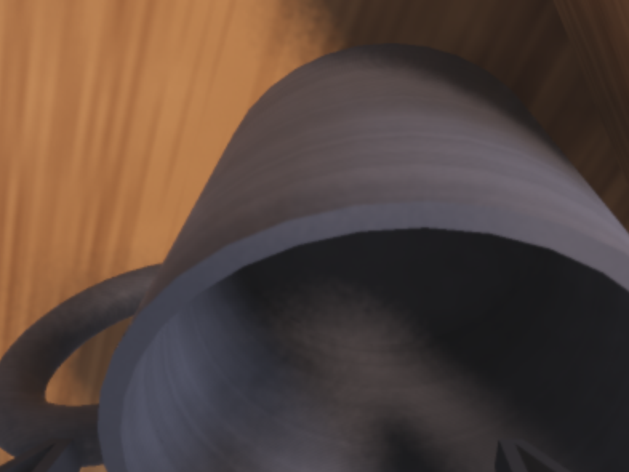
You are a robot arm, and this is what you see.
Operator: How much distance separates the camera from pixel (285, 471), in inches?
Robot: Its depth is about 4.6 inches.
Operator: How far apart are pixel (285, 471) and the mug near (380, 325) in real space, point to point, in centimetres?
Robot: Somewhere around 5.1 centimetres.
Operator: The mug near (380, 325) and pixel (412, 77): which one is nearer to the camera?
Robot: That would be pixel (412, 77).
